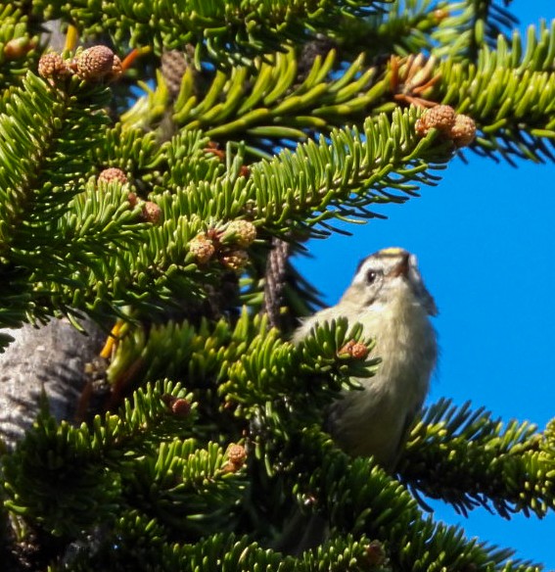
Query: Judging by the image, how wide do you think the evergreen branch at 267,100 is? Give it in cm. Just the number.
Result: 2.9
Query: Depth reading at the evergreen branch at 267,100? Give it in cm. Just the number.
Result: 50.3
